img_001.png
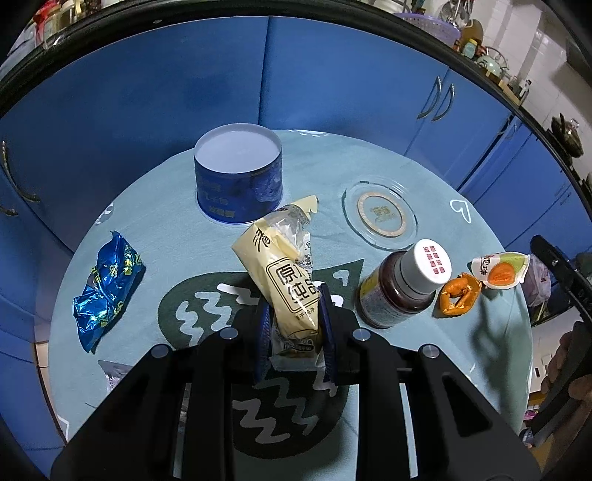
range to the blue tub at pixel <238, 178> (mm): 150
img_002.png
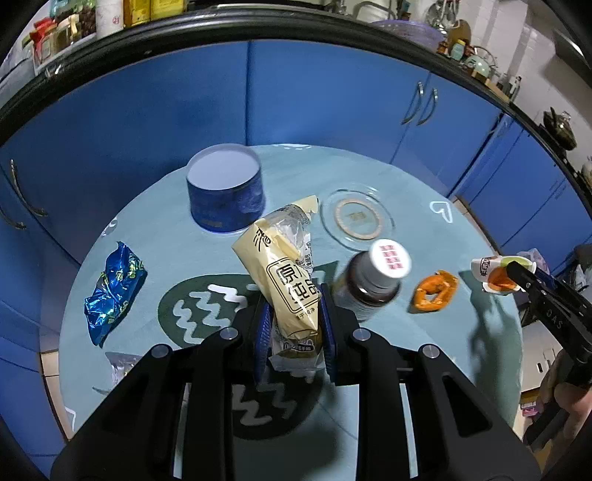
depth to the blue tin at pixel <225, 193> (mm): 176
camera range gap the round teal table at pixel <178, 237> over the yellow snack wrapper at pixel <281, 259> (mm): 103
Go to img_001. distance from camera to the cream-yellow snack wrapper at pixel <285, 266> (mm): 97
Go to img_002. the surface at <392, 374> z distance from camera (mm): 55
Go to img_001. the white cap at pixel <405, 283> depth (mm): 117
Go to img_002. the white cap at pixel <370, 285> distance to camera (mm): 140
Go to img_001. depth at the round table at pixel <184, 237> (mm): 171
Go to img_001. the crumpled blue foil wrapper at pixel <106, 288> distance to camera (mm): 116
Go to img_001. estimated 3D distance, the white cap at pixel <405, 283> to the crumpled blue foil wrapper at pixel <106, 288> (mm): 195
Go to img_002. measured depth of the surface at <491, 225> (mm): 1087
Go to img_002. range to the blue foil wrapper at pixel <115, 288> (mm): 141
